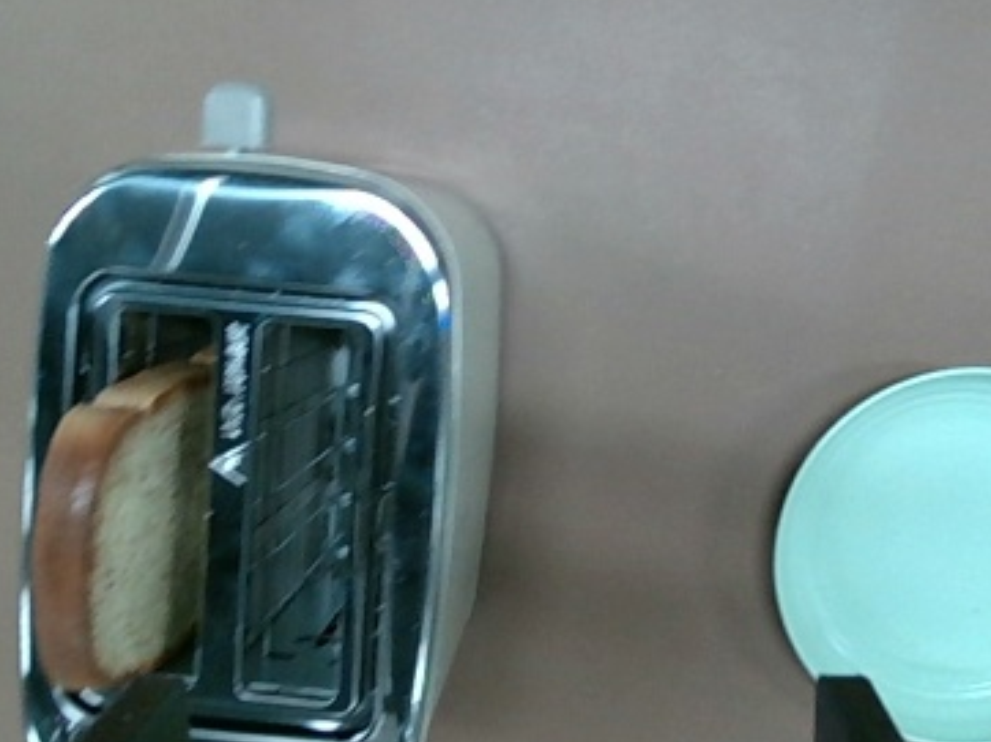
Tell me how far the end effector's fingertips are from the toaster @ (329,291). Give it in centimeters.

The gap is 22.9 cm.

I need the approach-axis distance from the fingertips to the plate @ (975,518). Give it in centimeters.

37.9 cm or so.

Based on this wrist cam shot, is the plate left of where the TCP is now?

no

